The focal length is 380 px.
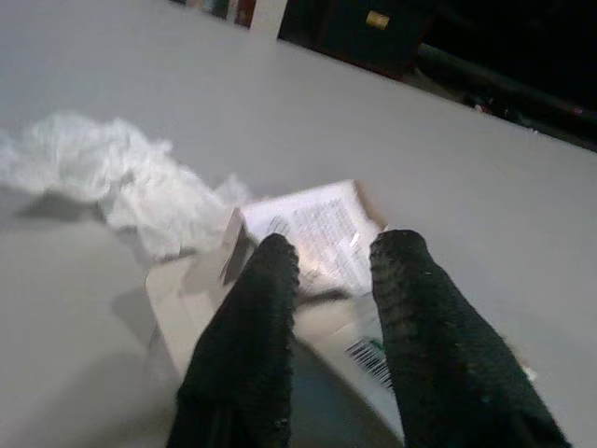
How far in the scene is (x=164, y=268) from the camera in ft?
0.474

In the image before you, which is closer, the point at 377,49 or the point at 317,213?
the point at 317,213

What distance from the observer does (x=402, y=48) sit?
930 mm

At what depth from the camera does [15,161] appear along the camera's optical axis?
14.5cm

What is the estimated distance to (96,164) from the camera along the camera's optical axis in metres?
0.154

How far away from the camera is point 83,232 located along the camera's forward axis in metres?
0.145

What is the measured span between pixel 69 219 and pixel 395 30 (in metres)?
0.940

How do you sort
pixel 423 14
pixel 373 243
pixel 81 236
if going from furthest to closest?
pixel 423 14 → pixel 81 236 → pixel 373 243

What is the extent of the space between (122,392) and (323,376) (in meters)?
0.064

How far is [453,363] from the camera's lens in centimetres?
5.9

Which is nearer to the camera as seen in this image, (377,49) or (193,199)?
(193,199)

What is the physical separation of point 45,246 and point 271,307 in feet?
0.358

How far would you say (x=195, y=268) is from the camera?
0.149 meters

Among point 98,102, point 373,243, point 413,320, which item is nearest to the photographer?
point 413,320

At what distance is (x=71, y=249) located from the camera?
138 mm

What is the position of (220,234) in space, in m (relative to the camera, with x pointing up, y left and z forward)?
(-0.004, 0.035, 0.165)

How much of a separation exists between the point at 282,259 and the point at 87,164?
0.355 feet

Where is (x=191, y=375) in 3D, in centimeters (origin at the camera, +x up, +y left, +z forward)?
(-2.5, 1.8, 6.3)

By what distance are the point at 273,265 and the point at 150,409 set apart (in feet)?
0.200

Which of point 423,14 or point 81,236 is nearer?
point 81,236

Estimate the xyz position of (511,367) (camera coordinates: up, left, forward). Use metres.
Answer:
(-0.022, -0.033, 0.059)

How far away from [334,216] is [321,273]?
29 millimetres

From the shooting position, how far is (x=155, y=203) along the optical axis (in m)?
0.158
